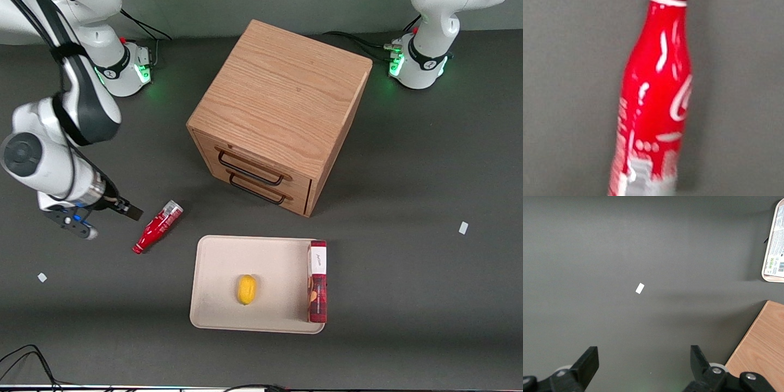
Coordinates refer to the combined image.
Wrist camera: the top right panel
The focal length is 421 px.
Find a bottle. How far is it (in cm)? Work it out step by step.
Location: (652, 103)
Edge pixels: (621, 93), (688, 104)
Apparent size = sqrt((688 - 621)^2 + (104 - 93)^2) = 68 px
Real size: about 4.9 cm
Depth = focal length * real size / apparent size = 421 * 4.9 / 68 = 30.3 cm
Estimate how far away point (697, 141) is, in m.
0.352
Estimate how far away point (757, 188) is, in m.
0.360
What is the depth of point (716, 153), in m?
0.355
